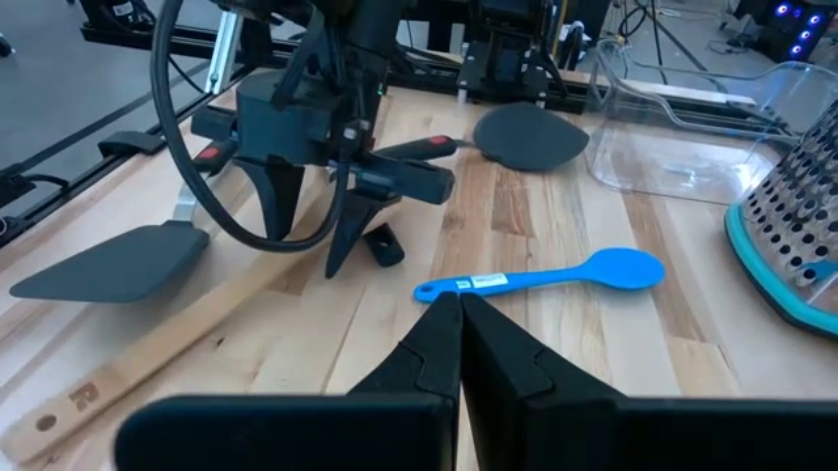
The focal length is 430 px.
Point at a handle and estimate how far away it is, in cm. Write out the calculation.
Location: (487, 285)
Edges: (414, 292), (580, 275)
Size in pixels = sqrt((580 - 414)^2 + (292 - 275)^2) = 167 px
True size: about 13.0 cm
Distance from the camera = focal length * true size / size in pixels = 430 * 13.0 / 167 = 33.5 cm
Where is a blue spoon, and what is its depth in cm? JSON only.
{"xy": [623, 268], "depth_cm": 33.6}
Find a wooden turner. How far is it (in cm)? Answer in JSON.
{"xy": [71, 410], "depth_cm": 22.4}
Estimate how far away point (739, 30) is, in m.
4.246
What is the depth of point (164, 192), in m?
0.384
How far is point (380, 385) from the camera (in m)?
0.060
